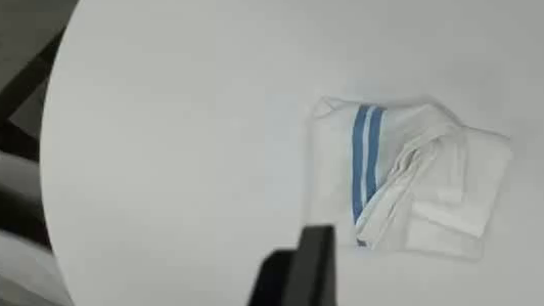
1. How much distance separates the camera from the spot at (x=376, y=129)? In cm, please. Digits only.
67.9
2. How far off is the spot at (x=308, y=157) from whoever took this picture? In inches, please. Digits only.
28.7
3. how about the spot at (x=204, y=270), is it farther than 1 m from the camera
no
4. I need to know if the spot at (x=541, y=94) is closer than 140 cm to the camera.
yes
